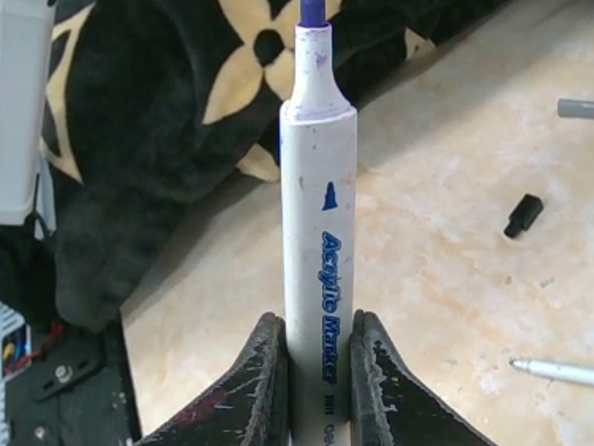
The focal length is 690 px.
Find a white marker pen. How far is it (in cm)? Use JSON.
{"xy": [318, 117], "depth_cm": 10.5}
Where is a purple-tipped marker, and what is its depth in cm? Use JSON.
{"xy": [304, 16], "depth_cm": 10.4}
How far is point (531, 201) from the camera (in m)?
0.480
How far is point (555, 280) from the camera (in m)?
0.450
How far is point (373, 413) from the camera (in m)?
0.092
